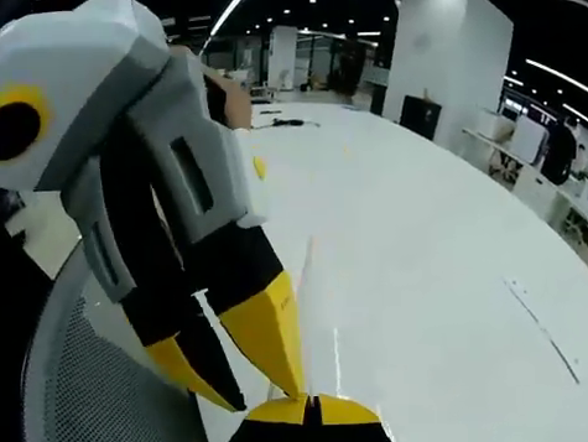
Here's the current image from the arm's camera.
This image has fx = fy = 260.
further back: the table @ (446, 273) or pixel (256, 316): The table @ (446, 273).
deeper object, pixel (347, 130) vs pixel (223, 112): Pixel (347, 130).
distance from camera to pixel (370, 131): 114.2 cm.
pixel (92, 254) camera distance: 8.6 cm.
farther item, pixel (510, 362) vs pixel (264, 420): Pixel (510, 362).
